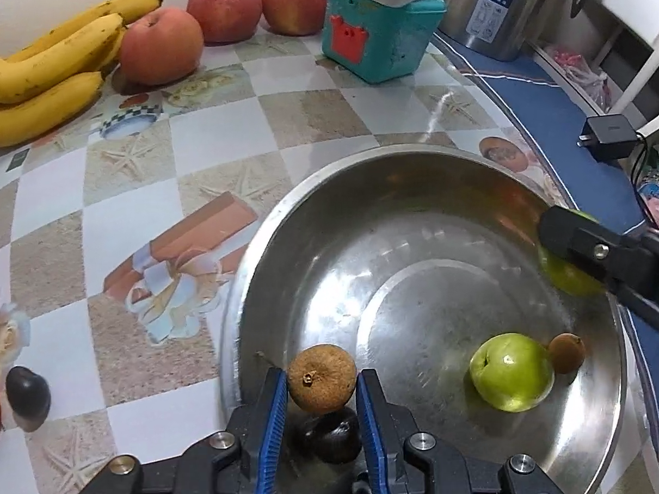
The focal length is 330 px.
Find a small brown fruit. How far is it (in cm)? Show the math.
Location: (322, 374)
Edge pixels: (322, 344), (322, 413)
Apparent size = 413 − 344 = 69 px
Real size ≈ 2.5 cm
Distance from the camera = focal length × real size / apparent size = 330 × 2.5 / 69 = 12.0 cm
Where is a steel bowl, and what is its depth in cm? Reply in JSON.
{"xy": [400, 256], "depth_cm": 18.2}
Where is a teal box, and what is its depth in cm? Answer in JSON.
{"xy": [380, 42], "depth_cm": 19.9}
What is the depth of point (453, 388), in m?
0.16
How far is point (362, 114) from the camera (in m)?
0.22
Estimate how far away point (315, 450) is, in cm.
12.8
